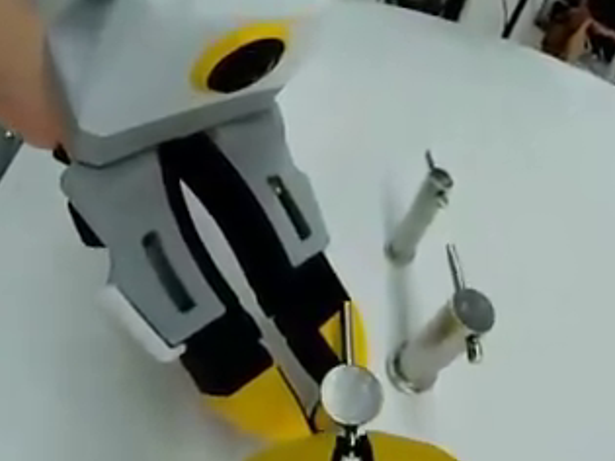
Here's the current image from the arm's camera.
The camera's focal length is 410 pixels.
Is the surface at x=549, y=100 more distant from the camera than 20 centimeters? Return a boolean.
true
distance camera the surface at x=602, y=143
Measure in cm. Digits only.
40
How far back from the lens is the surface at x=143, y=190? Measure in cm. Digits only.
12
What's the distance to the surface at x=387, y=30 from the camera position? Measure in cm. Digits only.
45
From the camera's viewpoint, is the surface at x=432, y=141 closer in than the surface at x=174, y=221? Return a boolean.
false
